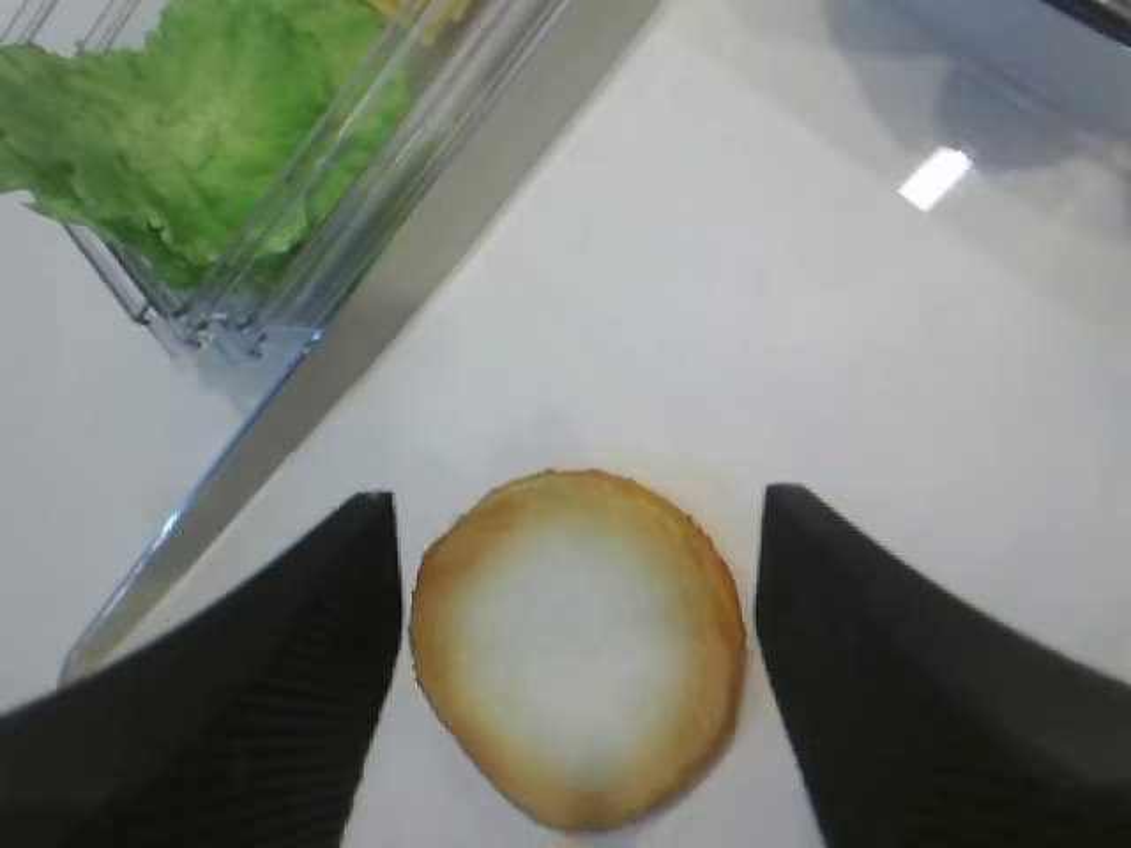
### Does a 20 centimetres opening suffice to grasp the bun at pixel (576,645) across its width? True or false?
true

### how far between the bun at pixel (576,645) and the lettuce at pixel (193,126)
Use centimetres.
About 18.9 centimetres.

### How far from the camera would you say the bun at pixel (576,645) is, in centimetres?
Its depth is about 24.3 centimetres.

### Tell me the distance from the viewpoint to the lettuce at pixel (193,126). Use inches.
The lettuce at pixel (193,126) sits about 10.2 inches away.

